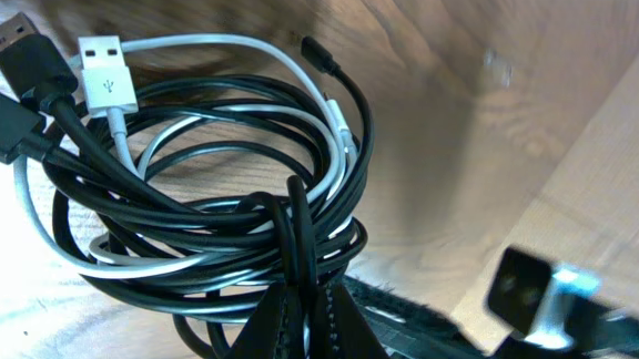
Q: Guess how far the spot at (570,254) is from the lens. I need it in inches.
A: Approximately 27.9 in
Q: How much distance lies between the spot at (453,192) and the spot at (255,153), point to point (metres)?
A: Approximately 0.322 m
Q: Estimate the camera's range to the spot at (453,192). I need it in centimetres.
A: Approximately 44.1 cm
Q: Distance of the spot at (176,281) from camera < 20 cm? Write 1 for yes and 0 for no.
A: 1
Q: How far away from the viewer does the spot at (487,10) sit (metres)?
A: Approximately 0.279 m
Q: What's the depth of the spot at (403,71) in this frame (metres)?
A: Approximately 0.252 m
